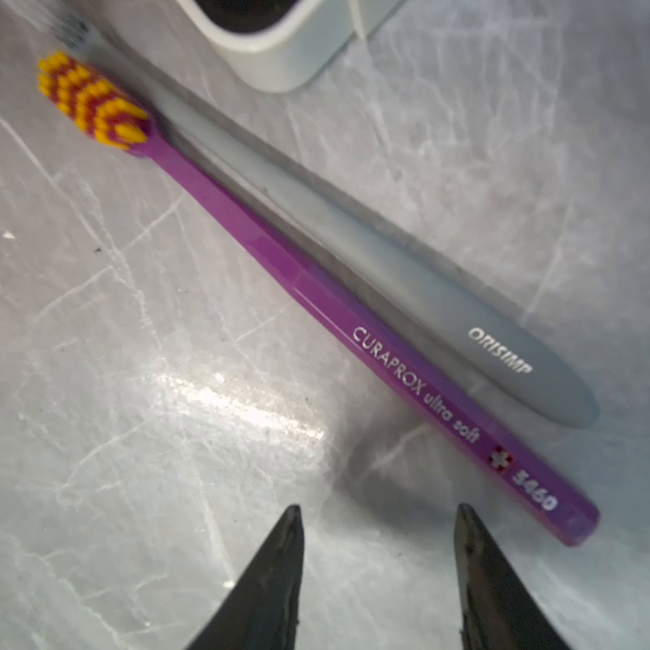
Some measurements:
[request] What planar move lines the claw up with the purple toothbrush at (x=299, y=274), no forward motion? I need it in mm. Roughly is fine.
[reply] Left 23mm, up 53mm.
[request] Please estimate the fingertips' distance from the grey toothbrush at (x=378, y=247). I need it in mm. Roughly is fine.
[reply] 69mm.
[request] How much approach distance remains between the fingertips and the purple toothbrush at (x=299, y=274)? I need it in mm. Roughly is fine.
[reply] 32mm.
